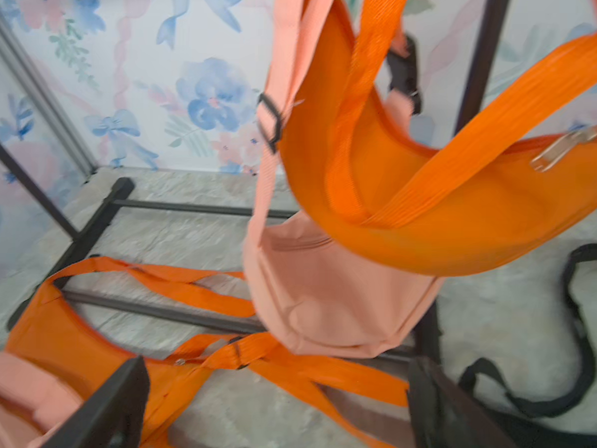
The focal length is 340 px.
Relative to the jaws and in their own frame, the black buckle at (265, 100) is 0.014 meters left, 0.032 meters up and 0.176 meters forward.
